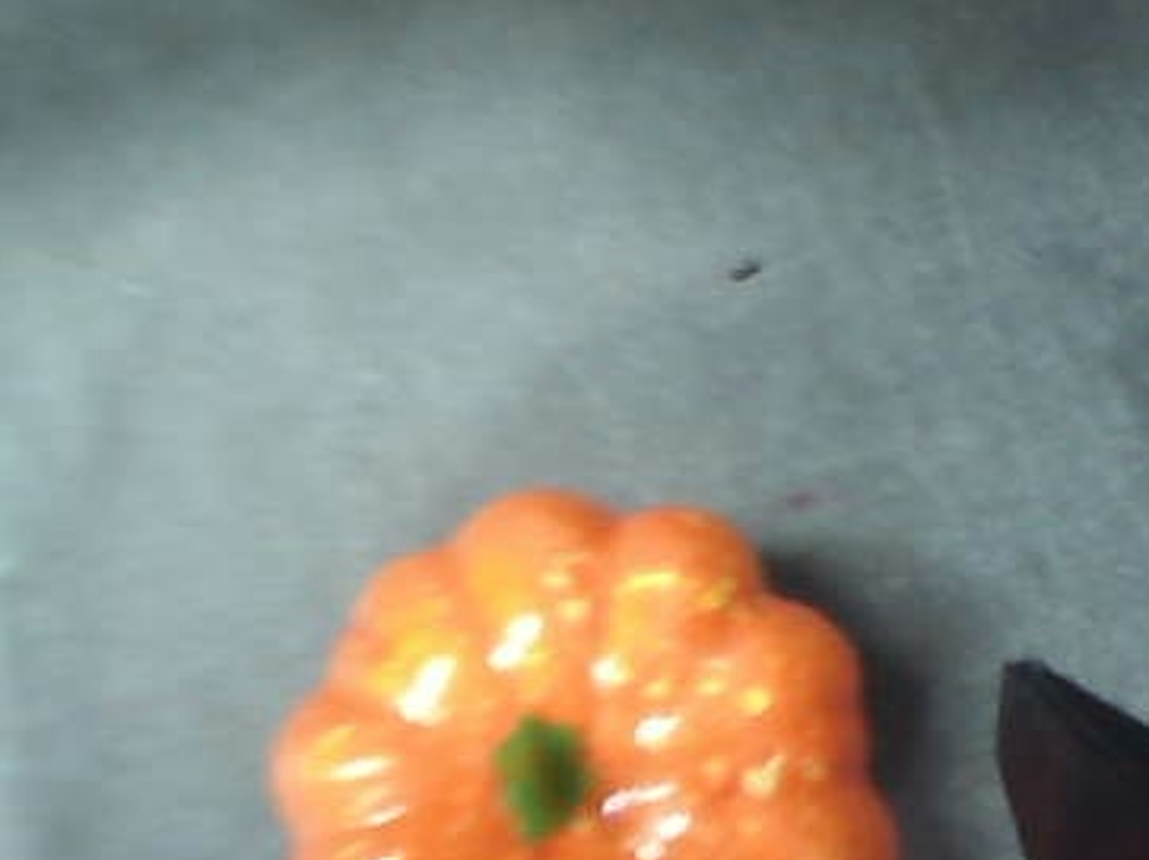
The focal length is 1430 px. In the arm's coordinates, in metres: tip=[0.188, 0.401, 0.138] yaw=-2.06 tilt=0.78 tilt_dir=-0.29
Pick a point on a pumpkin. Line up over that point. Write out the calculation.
Pumpkin: pixel (579, 807)
Where the gripper would land: (581, 790)
Gap right in the image ≈ -0.001 m
Gap up in the image ≈ -0.002 m
Image right, in the arm's axes = (cos(yaw), sin(yaw)) = (cos(-2.06), sin(-2.06)) = (-0.470, -0.883)
Image up, in the arm's axes = (-sin(yaw), cos(yaw)) = (0.883, -0.470)
Move = gap right × image right + gap up × image up = -0.001 × (-0.470, -0.883) + (-0.002) × (0.883, -0.470) = (-0.001, 0.002) m
Target = tip + move = (0.188, 0.401) + (-0.001, 0.002) = (0.187, 0.403) m
Length of the move = √((-0.001)² + 0.002²) = 0.002 m
Lined up before moving (within 0.02 m)? 0.002 < 0.02, so yes
